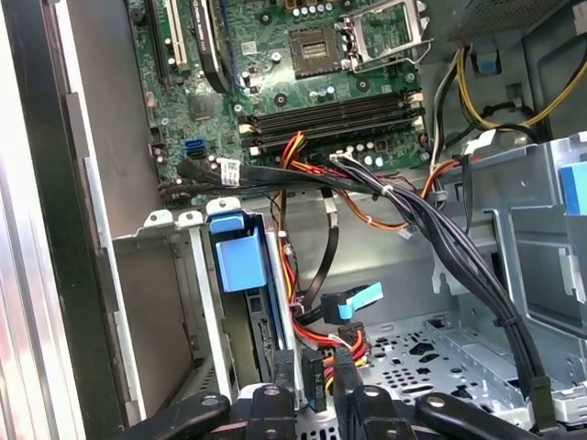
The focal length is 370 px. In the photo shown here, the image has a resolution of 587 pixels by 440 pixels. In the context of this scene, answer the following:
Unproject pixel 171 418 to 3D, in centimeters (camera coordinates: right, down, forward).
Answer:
(-3.2, 5.1, 9.5)

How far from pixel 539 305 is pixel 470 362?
0.204 ft

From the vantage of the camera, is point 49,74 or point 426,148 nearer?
point 49,74

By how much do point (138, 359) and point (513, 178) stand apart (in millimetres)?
253

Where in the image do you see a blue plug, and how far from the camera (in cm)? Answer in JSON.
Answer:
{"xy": [359, 301], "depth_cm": 17.3}

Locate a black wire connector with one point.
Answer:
(312,374)

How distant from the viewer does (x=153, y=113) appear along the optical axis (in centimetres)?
32.4

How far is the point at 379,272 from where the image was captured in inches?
13.56

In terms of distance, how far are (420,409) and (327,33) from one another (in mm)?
313

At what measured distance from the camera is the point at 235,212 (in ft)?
0.617

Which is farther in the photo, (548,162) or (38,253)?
(38,253)

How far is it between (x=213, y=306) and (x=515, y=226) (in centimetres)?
18.8

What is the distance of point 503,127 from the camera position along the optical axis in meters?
0.271

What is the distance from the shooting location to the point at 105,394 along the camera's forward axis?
170 mm

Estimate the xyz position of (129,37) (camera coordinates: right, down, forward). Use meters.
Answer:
(-0.146, -0.168, 0.325)

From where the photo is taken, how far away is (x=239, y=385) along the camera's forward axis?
7.54 inches

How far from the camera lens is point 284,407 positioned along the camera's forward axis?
0.101 meters

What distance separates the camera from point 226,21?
31.7cm

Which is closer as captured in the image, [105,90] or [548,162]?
[548,162]
